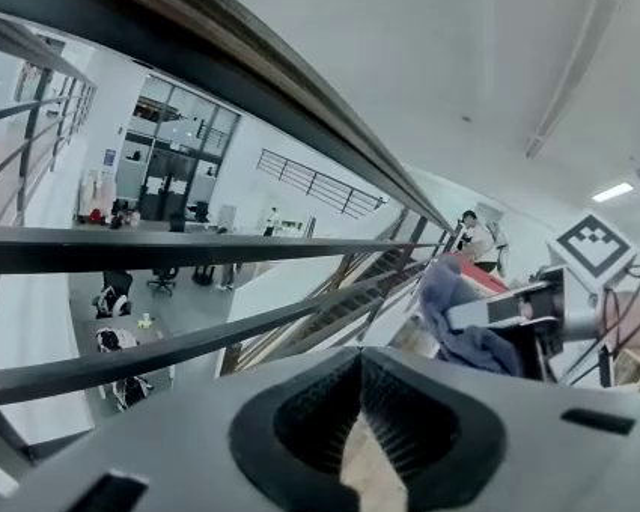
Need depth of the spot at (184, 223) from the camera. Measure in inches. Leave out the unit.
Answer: 254.5
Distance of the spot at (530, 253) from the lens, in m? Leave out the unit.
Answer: 3.921
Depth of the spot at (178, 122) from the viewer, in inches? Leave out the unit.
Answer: 248.9
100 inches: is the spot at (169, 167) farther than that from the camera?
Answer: Yes.
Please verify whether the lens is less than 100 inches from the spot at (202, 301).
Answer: No.
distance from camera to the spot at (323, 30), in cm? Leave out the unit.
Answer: 315.0
